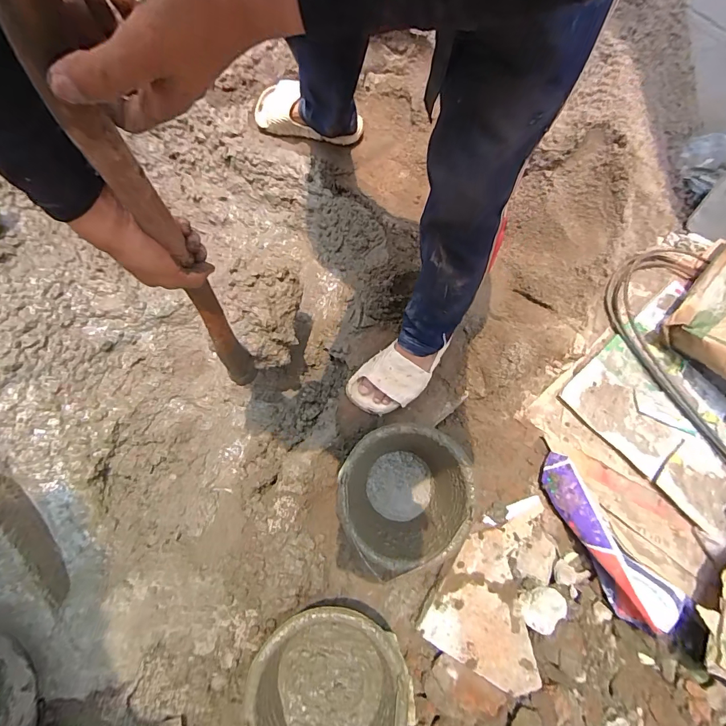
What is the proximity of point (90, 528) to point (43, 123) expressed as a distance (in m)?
0.890

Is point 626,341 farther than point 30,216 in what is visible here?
No

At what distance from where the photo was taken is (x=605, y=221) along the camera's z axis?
985 mm

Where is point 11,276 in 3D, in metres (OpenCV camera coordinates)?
(-0.899, -0.221, 1.028)

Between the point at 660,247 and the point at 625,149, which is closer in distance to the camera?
the point at 625,149

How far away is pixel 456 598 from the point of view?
788 mm

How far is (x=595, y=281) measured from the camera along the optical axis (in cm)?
100.5

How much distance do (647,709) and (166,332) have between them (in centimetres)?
138.3

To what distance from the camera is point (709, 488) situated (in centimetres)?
91.1

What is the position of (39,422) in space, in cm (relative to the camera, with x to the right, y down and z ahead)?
(-77.4, 14.3, 96.2)

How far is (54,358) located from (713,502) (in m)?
1.608

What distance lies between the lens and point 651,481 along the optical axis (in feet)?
2.951

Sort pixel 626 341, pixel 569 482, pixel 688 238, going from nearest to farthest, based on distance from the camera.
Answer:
pixel 569 482 → pixel 626 341 → pixel 688 238

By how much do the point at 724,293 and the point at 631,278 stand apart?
185 mm

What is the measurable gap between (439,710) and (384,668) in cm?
20.0

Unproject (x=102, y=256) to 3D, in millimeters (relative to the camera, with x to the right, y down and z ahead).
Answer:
(-742, -302, 1144)

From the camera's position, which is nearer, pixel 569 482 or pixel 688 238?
pixel 569 482

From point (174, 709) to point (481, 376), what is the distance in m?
0.886

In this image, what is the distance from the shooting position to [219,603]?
2.509 feet

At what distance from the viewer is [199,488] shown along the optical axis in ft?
3.129

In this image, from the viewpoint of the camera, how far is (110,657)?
0.728m

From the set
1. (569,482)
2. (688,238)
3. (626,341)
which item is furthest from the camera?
(688,238)

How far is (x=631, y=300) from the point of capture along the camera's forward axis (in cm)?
100.0
